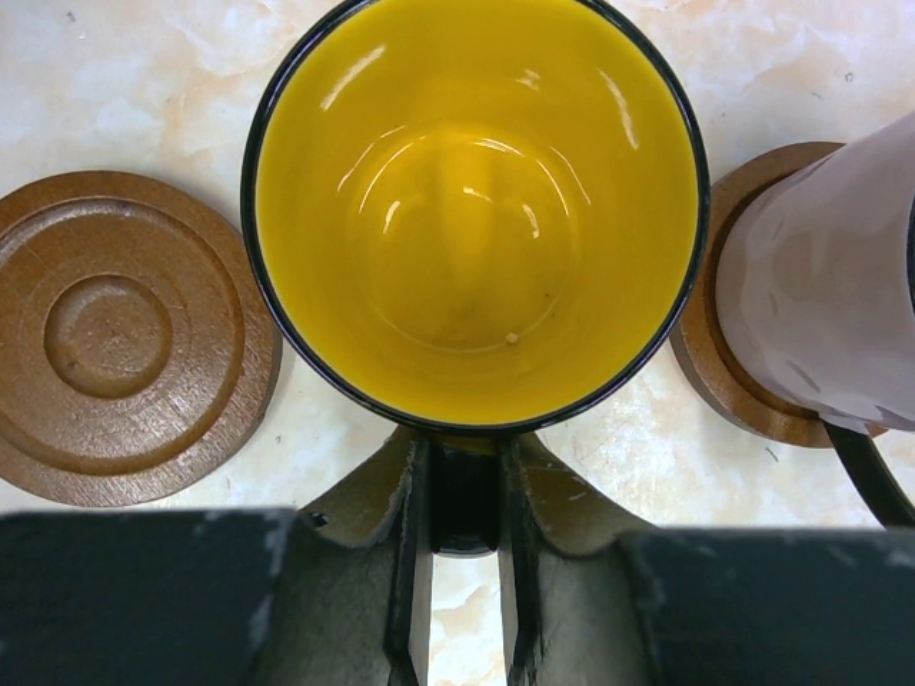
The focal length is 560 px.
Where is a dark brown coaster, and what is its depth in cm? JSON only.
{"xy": [140, 339], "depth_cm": 18.5}
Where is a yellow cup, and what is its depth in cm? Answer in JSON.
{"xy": [475, 175], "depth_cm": 14.0}
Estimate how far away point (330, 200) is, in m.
0.127
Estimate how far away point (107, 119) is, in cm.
18.9
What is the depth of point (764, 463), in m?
0.207
